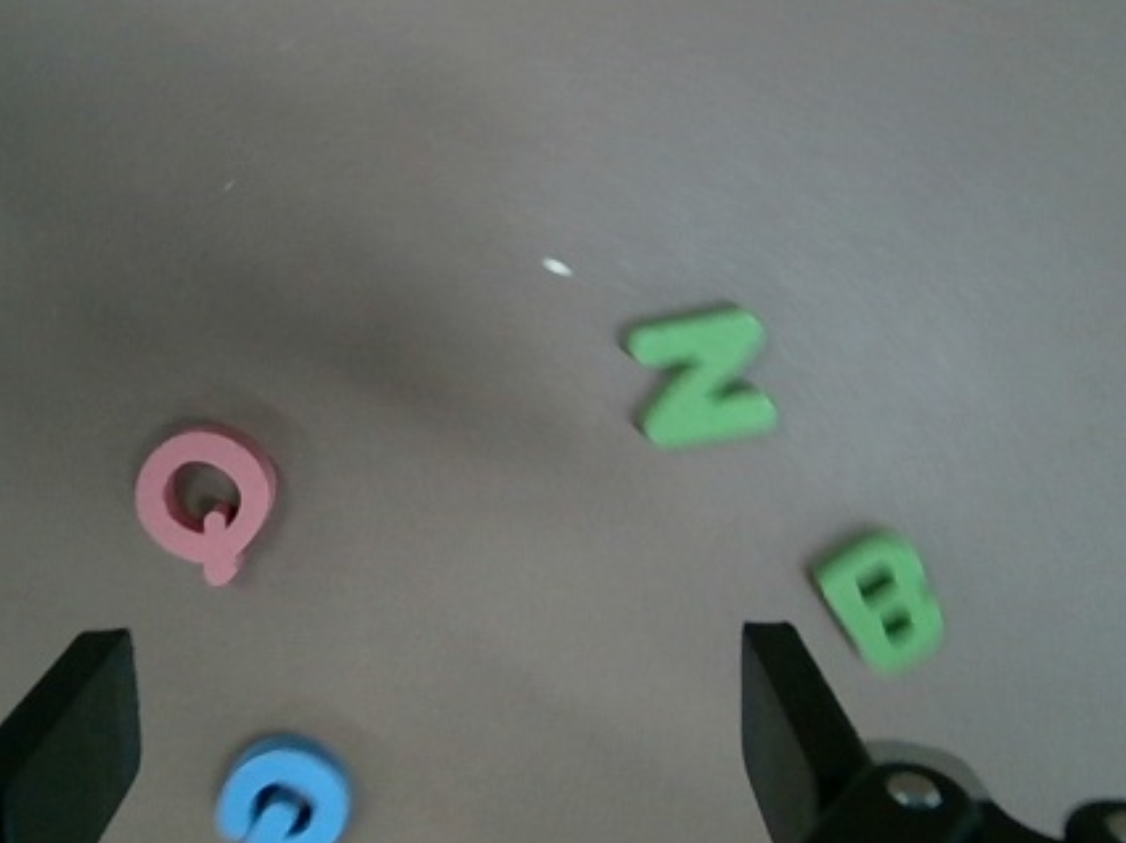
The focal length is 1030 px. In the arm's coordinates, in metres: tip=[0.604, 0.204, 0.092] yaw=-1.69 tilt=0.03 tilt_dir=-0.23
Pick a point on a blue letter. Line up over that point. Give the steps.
Blue letter: pixel (282, 799)
Going straight down, the gripper lands at: (459, 477)
Error right in the picture ~ -0.047 m
Error up in the picture ~ -0.081 m
Picture right, in the arm's axes = (cos(yaw), sin(yaw)) = (cos(-1.69), sin(-1.69)) = (-0.119, -0.993)
Picture up, in the arm's axes = (-sin(yaw), cos(yaw)) = (0.993, -0.119)
Move = error right * picture right + error up * picture up = -0.047 * (-0.119, -0.993) + (-0.081) * (0.993, -0.119) = (-0.075, 0.056) m
New position = tip + move = (0.604, 0.204) + (-0.075, 0.056) = (0.529, 0.260) m
Length of the move = sqrt((-0.075)**2 + 0.056**2) = 0.094 m
Lined up to begin with (within 0.02 m)? 0.094 >= 0.02, so no
